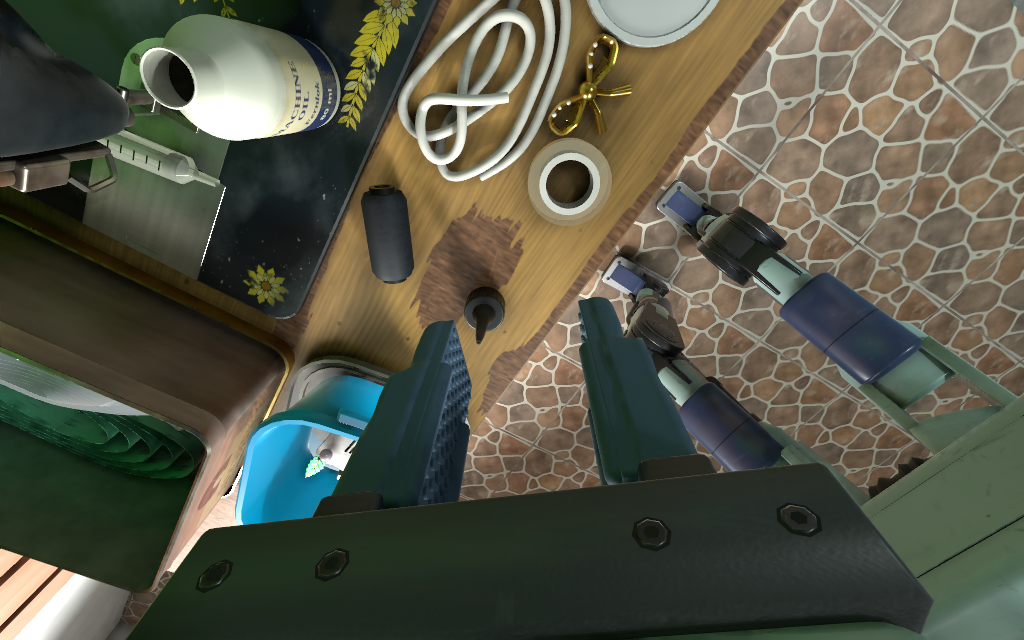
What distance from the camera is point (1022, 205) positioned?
967 millimetres

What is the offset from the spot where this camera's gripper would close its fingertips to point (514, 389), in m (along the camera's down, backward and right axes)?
(0.185, -1.075, 0.003)

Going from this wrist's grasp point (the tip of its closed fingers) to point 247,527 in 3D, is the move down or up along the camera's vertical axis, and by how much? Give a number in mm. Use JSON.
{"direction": "down", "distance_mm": 24}

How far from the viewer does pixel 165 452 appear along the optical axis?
32.7 cm

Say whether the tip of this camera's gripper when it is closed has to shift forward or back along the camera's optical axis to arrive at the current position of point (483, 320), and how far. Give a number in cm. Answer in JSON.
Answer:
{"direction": "forward", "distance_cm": 9.3}

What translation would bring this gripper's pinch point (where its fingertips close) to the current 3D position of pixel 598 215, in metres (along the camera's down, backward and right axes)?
(-0.067, -0.092, 0.045)

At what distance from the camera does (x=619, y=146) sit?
229mm

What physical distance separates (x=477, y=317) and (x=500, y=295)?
2.3 cm

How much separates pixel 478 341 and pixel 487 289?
4.4cm

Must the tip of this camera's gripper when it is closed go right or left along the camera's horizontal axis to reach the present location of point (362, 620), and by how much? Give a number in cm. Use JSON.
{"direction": "left", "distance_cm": 2.2}

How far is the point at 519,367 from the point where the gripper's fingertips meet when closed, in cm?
14.1

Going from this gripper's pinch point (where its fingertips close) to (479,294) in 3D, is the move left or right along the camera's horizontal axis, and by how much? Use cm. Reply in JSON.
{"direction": "left", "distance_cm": 2.2}

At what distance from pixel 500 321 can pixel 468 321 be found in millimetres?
19

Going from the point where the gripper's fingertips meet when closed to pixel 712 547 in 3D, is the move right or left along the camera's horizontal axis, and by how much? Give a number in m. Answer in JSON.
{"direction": "right", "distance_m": 0.021}

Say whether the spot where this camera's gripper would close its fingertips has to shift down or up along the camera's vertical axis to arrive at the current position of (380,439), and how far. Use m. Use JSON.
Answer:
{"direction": "down", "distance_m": 0.018}

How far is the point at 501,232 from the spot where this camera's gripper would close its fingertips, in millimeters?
114

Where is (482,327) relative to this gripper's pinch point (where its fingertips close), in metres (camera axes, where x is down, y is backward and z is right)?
(-0.005, -0.086, -0.020)

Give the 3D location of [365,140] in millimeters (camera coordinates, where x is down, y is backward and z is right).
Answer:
(-92, -225, -75)

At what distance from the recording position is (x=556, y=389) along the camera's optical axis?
1225mm

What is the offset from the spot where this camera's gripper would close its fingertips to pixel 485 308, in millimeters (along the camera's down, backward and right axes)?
(-15, -100, -19)
